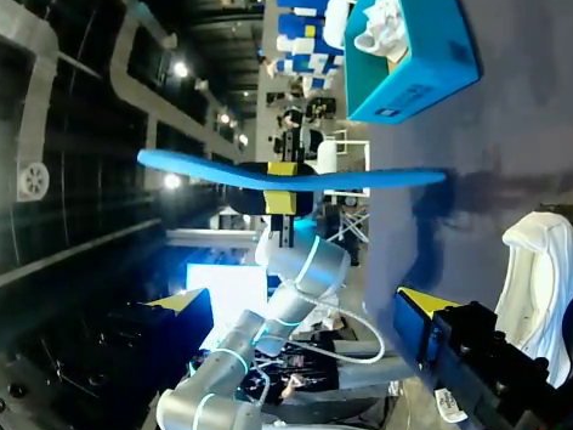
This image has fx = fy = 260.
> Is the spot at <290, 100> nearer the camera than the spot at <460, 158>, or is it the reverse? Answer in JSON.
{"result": "spot at <460, 158>"}
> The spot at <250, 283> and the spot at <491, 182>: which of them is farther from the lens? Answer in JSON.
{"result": "spot at <250, 283>"}
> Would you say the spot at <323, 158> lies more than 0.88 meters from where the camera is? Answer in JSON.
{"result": true}
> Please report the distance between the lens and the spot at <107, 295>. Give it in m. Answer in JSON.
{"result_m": 4.02}
